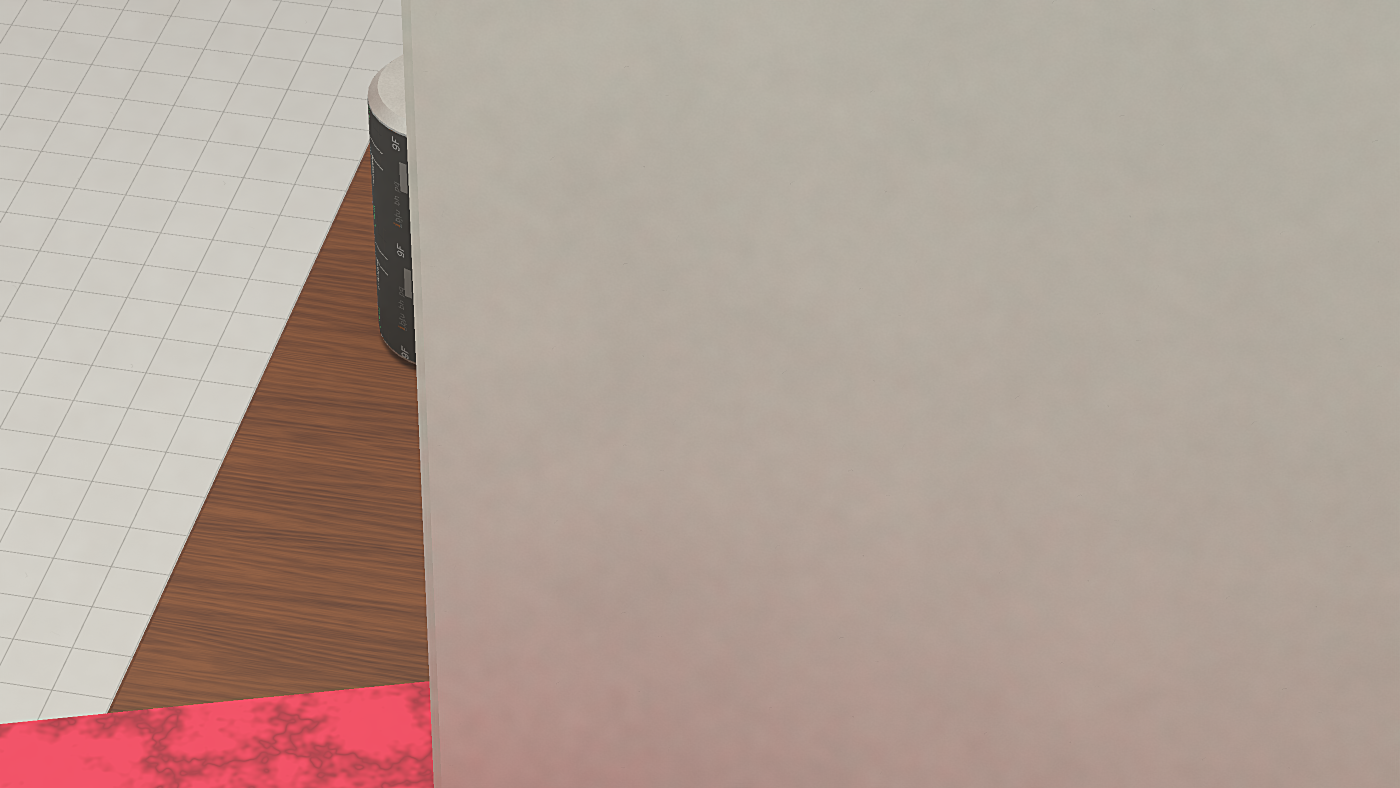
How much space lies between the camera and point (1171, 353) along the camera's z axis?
1.073m

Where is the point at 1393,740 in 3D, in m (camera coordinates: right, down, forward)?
(0.221, 0.111, 1.158)

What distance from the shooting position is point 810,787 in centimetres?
121.0

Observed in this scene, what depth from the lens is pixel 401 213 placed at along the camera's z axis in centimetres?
142.7

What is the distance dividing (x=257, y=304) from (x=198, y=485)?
7.67 inches

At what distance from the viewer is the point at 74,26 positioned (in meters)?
2.795

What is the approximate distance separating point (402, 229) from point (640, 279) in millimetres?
361

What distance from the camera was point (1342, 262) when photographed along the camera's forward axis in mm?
1044

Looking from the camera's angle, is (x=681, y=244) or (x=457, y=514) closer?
(x=681, y=244)

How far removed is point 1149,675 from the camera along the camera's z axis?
115.6cm

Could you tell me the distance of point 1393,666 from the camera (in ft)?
3.733

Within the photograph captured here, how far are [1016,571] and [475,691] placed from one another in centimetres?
19.2

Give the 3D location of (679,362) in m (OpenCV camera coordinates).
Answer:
(-0.006, -0.010, 1.104)

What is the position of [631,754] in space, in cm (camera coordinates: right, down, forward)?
(-2.3, 12.1, 121.3)

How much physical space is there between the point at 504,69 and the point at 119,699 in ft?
1.250

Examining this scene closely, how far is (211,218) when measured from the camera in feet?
8.553

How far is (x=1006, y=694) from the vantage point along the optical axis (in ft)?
3.839

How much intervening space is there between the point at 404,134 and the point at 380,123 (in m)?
0.013

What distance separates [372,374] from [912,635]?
15.04 inches
